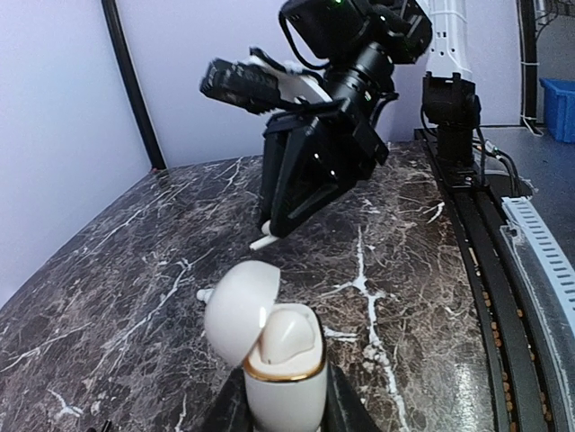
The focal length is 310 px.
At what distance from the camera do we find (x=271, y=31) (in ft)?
2.028

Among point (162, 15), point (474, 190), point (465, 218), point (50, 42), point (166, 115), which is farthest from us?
point (166, 115)

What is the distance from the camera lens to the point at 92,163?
2.157 feet

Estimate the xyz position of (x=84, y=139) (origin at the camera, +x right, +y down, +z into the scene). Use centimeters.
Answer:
(-47.9, -18.8, 63.3)

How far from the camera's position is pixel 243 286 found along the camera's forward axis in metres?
0.076

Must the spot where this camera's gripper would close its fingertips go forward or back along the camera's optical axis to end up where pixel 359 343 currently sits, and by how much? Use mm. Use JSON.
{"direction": "forward", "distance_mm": 146}

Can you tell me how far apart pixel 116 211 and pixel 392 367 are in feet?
2.058

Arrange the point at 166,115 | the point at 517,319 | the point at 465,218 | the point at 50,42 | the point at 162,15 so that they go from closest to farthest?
1. the point at 517,319
2. the point at 465,218
3. the point at 50,42
4. the point at 162,15
5. the point at 166,115

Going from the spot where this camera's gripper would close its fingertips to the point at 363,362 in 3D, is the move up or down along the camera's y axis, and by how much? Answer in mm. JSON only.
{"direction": "down", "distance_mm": 61}

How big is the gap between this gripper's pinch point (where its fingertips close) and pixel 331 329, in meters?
0.177

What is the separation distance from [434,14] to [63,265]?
0.743 meters

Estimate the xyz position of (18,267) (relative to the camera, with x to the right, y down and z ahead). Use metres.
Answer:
(-0.523, 0.101, 0.455)

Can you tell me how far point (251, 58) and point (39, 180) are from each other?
587 millimetres

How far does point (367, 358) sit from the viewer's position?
0.223 m

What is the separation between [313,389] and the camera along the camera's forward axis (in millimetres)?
66

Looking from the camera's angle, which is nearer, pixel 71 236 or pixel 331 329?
pixel 331 329

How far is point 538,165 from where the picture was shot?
1.296 ft

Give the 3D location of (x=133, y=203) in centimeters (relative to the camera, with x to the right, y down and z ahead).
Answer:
(-32.8, -3.0, 63.6)

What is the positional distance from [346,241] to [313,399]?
1.004ft

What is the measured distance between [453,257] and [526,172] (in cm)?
26.6

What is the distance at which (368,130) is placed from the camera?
0.218 meters

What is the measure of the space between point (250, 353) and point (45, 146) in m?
0.705

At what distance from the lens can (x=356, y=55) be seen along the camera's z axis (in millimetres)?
245

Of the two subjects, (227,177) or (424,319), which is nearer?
(424,319)

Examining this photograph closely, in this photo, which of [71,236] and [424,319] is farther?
[71,236]

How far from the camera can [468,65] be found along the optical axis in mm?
351

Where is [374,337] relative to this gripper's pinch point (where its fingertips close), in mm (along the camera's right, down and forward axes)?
(77, 47, 147)
